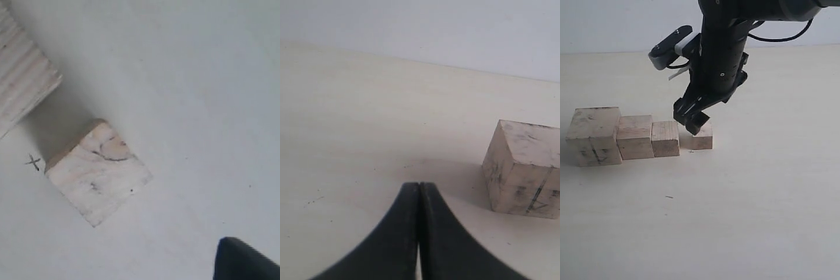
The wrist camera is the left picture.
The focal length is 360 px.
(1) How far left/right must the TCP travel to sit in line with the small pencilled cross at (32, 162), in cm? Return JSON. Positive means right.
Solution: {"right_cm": -3.3}
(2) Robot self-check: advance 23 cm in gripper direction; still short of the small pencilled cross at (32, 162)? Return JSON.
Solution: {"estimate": false}
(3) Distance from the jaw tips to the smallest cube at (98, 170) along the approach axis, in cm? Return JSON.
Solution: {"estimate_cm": 6.2}
